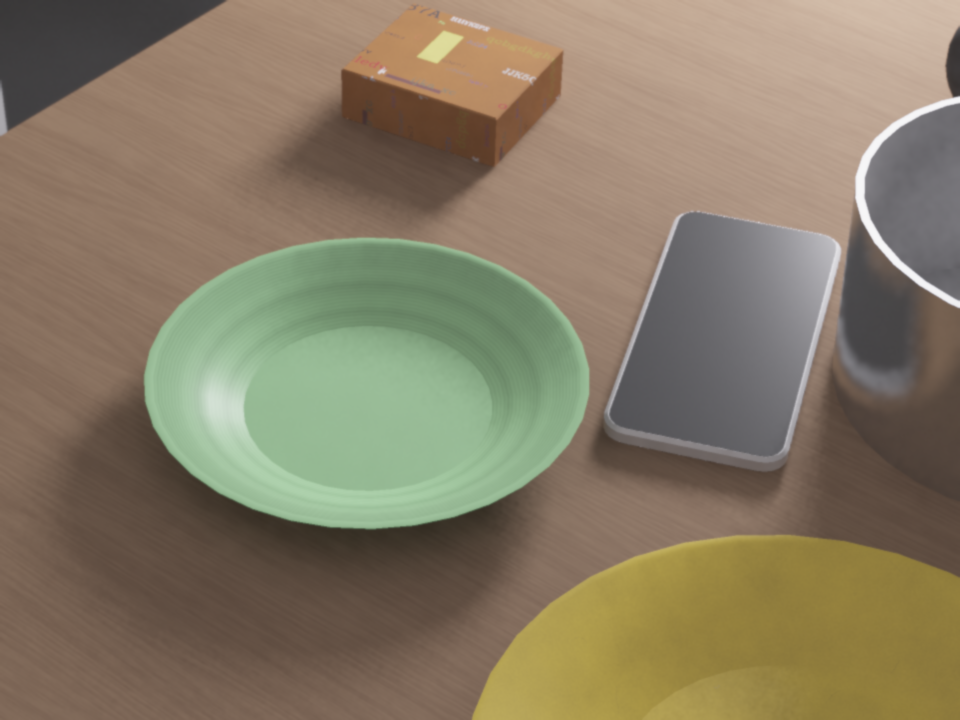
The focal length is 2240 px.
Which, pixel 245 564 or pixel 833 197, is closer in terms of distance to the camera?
pixel 245 564

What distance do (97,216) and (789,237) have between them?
319 mm

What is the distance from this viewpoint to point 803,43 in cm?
116.5

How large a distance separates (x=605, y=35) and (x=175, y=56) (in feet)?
0.730

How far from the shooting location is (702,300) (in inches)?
38.82

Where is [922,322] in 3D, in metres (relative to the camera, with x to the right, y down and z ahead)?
(0.171, -0.015, 0.866)

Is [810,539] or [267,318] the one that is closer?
[810,539]

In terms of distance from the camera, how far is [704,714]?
81.0cm

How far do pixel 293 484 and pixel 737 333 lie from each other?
0.691 ft

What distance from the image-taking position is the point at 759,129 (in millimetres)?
1104

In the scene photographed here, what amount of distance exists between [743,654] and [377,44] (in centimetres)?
40.6

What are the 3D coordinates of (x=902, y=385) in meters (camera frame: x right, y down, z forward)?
(0.169, 0.010, 0.892)

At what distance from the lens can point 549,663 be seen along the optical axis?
80.9 cm

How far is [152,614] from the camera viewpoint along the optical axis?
84.5 centimetres

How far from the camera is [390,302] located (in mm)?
978

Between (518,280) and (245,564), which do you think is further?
(518,280)

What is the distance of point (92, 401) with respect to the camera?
93.7cm
